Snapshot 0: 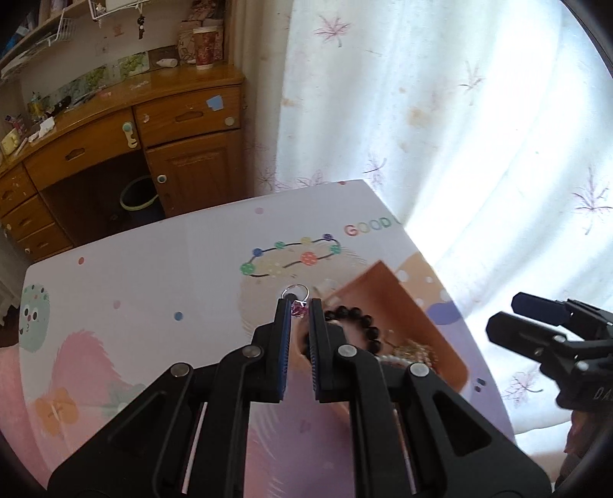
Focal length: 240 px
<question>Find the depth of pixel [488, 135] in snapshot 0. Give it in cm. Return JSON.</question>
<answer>{"estimate_cm": 20}</answer>
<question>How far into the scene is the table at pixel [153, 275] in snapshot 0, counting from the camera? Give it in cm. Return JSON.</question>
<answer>{"estimate_cm": 25}</answer>
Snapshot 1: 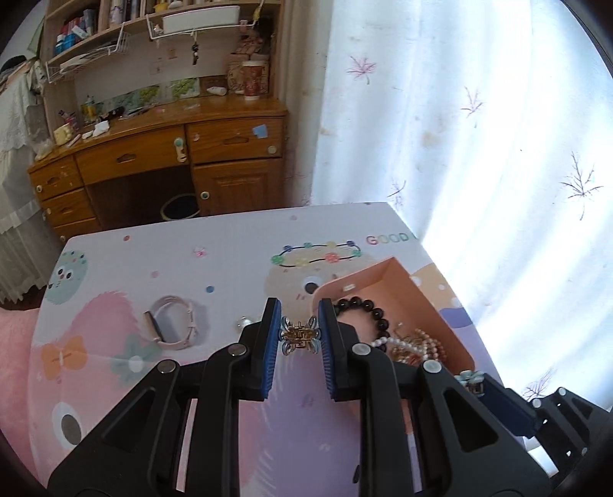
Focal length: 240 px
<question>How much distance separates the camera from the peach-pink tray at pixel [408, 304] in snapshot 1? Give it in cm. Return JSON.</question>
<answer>{"estimate_cm": 26}</answer>
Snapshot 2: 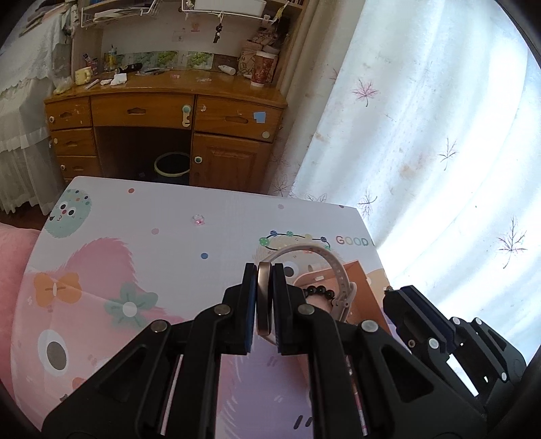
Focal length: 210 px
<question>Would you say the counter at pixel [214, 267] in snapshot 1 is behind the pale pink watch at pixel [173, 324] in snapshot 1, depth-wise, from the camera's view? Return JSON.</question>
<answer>{"estimate": true}</answer>
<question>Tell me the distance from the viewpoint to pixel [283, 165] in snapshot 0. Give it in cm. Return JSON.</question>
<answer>{"estimate_cm": 50}</answer>
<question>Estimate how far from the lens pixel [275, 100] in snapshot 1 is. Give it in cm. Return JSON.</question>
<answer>{"estimate_cm": 84}</answer>
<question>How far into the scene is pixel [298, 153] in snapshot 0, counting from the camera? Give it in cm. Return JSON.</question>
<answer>{"estimate_cm": 47}</answer>
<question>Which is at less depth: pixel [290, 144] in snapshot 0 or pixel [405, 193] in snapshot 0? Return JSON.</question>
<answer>{"estimate": "pixel [405, 193] in snapshot 0"}</answer>
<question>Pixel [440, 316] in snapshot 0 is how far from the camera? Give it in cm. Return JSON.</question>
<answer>{"estimate_cm": 26}</answer>
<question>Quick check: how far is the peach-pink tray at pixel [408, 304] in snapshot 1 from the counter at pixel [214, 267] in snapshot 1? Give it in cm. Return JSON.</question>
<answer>{"estimate_cm": 26}</answer>
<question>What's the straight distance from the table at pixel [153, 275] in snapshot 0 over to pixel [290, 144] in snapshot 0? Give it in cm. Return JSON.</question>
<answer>{"estimate_cm": 35}</answer>
